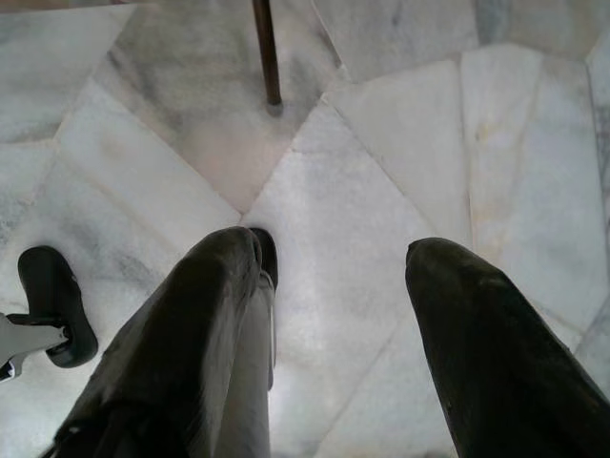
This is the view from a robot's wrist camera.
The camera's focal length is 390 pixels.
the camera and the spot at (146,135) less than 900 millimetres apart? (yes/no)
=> yes
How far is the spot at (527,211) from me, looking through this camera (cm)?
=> It's 64.4 centimetres away.
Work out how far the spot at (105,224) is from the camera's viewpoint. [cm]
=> Roughly 59.2 centimetres from the viewpoint.
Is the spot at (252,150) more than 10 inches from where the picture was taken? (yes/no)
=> yes
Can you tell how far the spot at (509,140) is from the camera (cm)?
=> 63.3 centimetres or so.
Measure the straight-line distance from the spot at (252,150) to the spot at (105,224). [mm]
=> Best guess: 258 millimetres.
